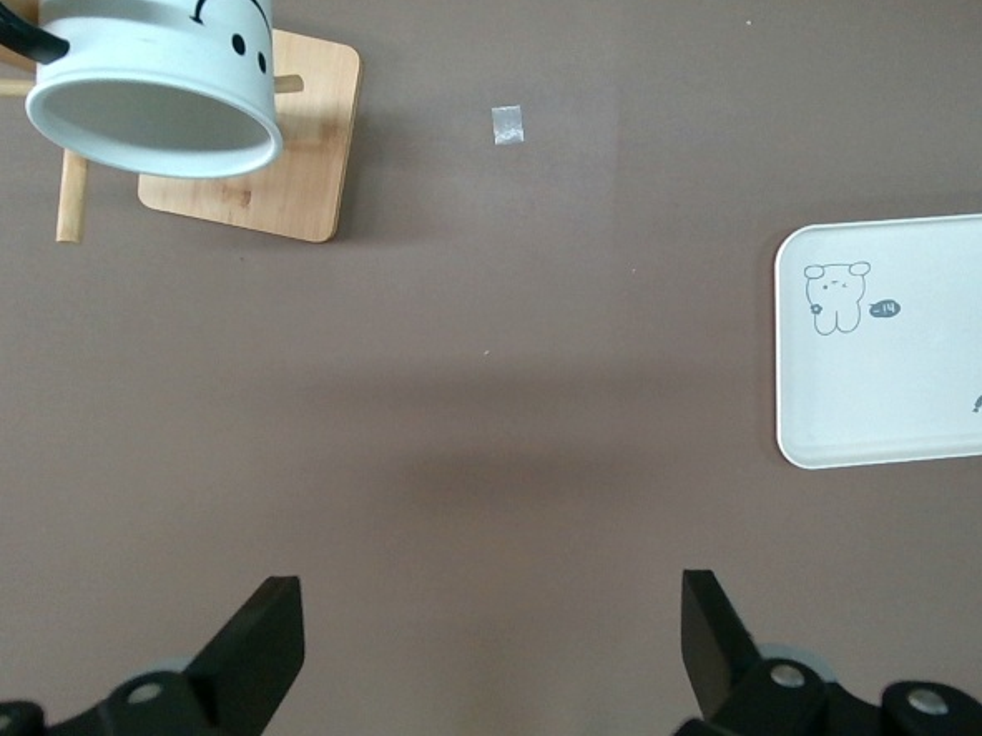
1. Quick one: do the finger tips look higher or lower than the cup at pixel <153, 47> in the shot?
lower
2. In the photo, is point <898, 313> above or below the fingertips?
above
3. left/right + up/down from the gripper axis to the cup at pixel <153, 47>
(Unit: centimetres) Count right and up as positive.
[-13.5, 16.7]
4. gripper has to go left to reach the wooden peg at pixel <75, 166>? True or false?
true
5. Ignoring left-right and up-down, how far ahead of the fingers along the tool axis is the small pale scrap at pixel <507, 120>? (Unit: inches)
15.4
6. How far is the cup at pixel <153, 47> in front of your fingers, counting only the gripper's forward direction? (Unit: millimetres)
92
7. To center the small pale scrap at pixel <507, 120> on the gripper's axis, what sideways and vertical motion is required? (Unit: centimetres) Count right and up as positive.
[-1.5, 21.5]
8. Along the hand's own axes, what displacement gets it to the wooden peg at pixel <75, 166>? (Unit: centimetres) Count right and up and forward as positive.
[-20.7, 13.3, 14.8]
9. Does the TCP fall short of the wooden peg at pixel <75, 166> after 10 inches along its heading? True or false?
false
